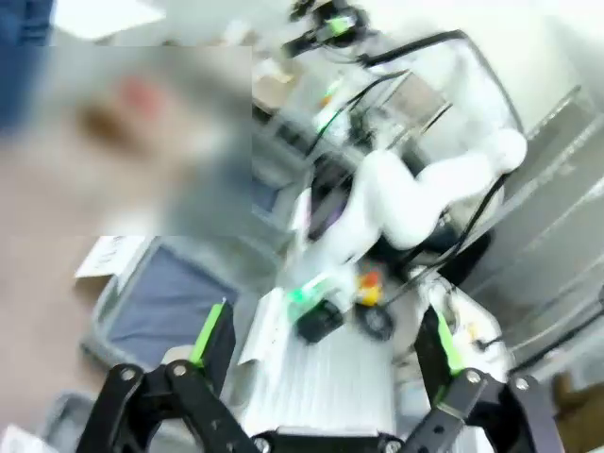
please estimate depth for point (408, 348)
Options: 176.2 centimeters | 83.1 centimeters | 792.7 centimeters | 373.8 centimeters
83.1 centimeters

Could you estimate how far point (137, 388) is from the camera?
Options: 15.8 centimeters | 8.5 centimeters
8.5 centimeters

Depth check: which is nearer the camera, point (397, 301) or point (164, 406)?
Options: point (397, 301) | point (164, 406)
point (164, 406)

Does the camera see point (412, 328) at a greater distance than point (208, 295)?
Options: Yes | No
Yes

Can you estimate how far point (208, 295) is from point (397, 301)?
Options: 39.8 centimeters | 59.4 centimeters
59.4 centimeters

